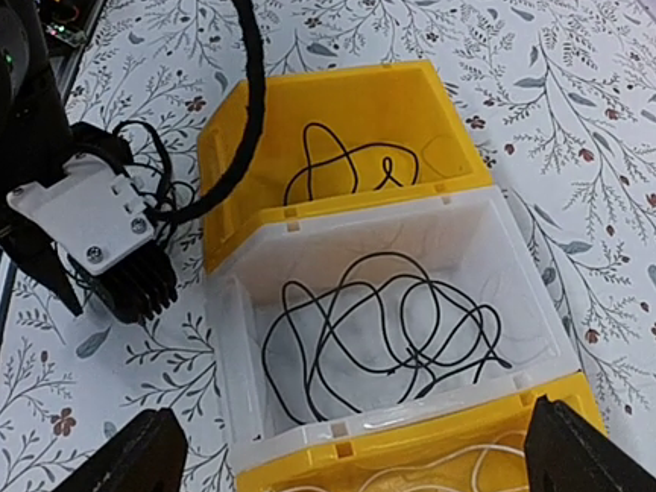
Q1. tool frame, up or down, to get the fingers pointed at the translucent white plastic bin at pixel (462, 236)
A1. down

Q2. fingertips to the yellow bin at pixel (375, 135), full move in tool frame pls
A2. right: 2.5 cm / down: 6.2 cm / forward: 32.2 cm

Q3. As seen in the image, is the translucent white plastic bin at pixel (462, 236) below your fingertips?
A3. no

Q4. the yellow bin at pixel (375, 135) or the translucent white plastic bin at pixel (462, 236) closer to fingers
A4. the translucent white plastic bin

